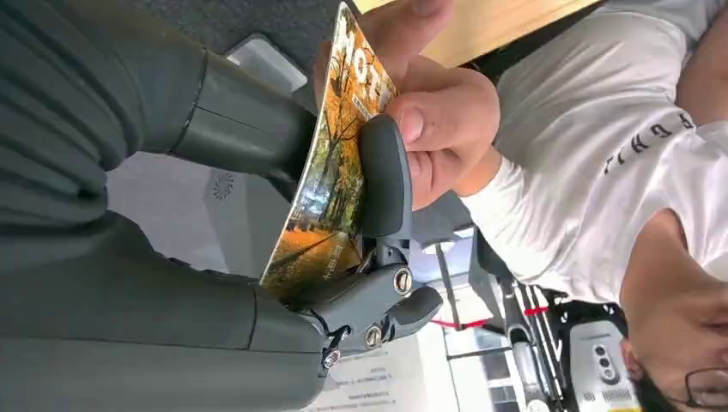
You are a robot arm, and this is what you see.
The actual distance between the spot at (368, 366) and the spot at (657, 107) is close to 499 centimeters.
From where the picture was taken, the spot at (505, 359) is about 527 centimeters away.
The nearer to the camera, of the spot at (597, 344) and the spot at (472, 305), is the spot at (597, 344).
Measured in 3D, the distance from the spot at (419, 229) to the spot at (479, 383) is 319 centimeters.
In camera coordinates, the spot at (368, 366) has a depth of 502 centimeters.
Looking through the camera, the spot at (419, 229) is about 341 centimeters away.
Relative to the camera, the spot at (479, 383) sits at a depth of 529 centimeters.
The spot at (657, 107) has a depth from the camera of 63 centimeters.
